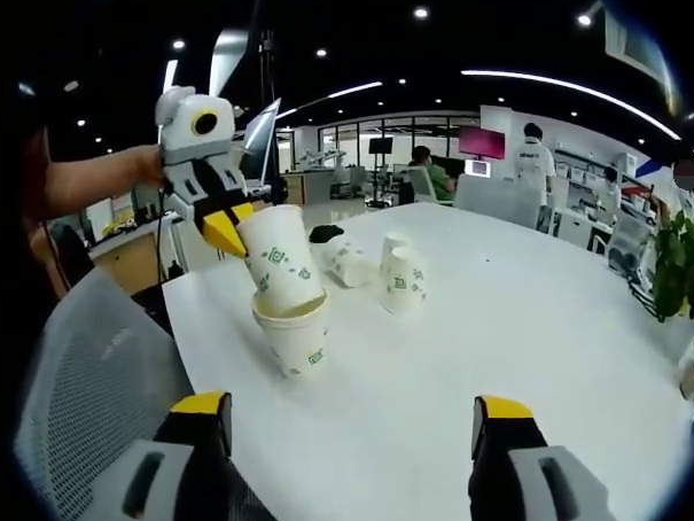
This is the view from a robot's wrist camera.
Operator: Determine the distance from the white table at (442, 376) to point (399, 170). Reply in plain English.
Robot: The actual distance between the white table at (442, 376) and point (399, 170) is close to 5229 mm.
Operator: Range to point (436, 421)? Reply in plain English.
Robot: The camera sees point (436, 421) at a depth of 178 mm.
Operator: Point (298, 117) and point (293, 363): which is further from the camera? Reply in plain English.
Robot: Given point (298, 117) and point (293, 363), the farther one from the lens is point (298, 117).
